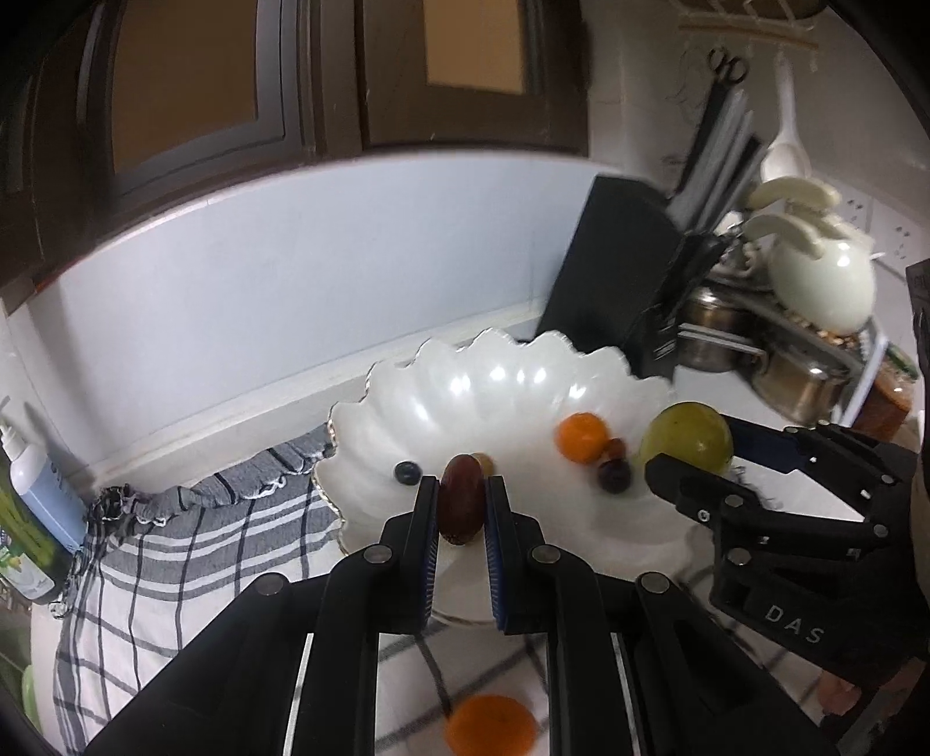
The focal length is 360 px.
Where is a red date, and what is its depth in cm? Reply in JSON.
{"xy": [461, 499], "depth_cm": 11.5}
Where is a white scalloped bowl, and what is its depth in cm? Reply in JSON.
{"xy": [494, 378], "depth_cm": 35.0}
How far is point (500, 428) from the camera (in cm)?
33.2
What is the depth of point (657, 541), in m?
0.206
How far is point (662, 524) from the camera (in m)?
0.215
